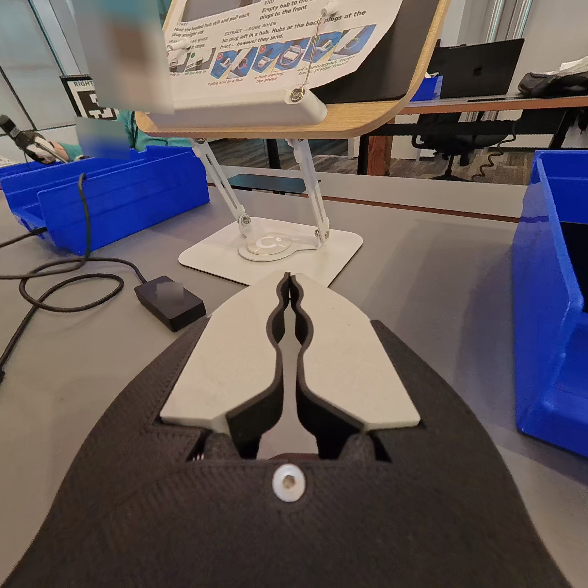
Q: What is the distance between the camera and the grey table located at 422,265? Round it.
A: 32 cm
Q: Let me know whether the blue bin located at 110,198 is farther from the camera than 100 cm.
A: no
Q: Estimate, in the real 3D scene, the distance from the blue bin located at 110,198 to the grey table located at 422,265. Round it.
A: 46 cm
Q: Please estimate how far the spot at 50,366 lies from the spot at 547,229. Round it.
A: 40 cm
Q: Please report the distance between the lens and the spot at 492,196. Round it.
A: 47 cm
